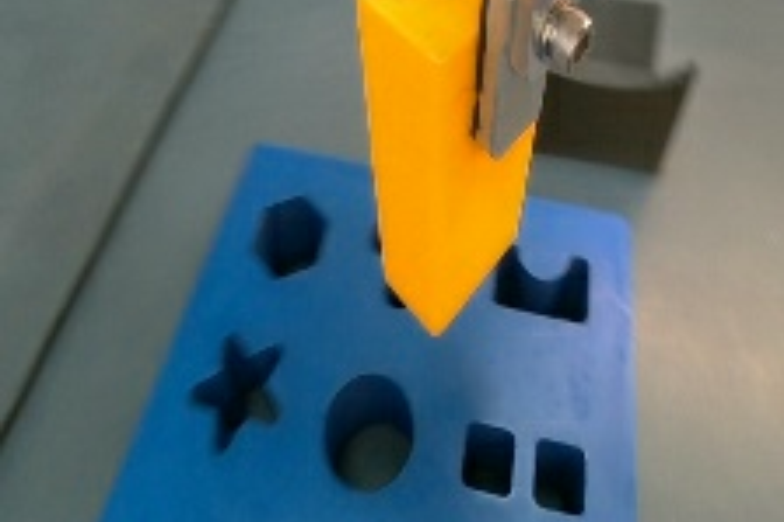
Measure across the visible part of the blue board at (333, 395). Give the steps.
True span ≈ 22.8 cm
Edges: (155, 395), (631, 395)
Apparent span = 631 - 155 = 476 px
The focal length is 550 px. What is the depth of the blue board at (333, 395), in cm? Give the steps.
Distance = focal length × true span / apparent span = 550 × 22.8 / 476 = 26.3 cm
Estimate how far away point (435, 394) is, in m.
0.262
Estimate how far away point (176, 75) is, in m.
0.425
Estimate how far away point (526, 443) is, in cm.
25.2
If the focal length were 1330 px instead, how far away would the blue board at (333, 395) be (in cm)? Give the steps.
Distance = focal length × true span / apparent span = 1330 × 22.8 / 476 = 63.7 cm
